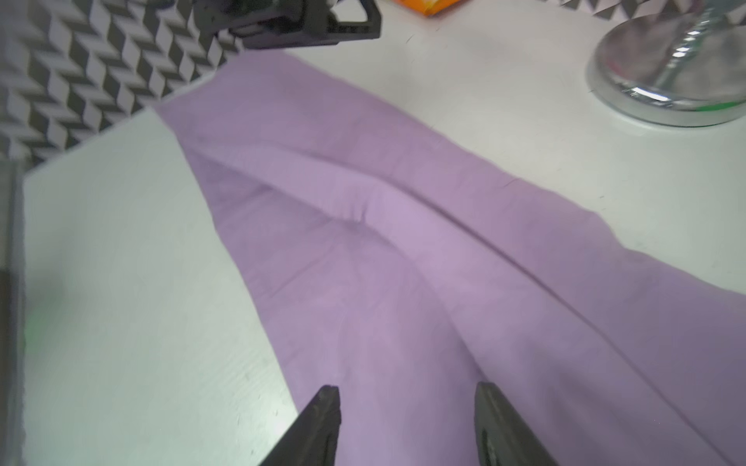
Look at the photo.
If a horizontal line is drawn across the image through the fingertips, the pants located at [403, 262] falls above it.
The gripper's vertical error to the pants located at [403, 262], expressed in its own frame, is 2.1cm down.
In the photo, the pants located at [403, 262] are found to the right of the gripper.
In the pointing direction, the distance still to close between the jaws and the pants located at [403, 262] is 11.7cm.
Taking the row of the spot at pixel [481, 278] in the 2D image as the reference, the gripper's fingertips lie below it.
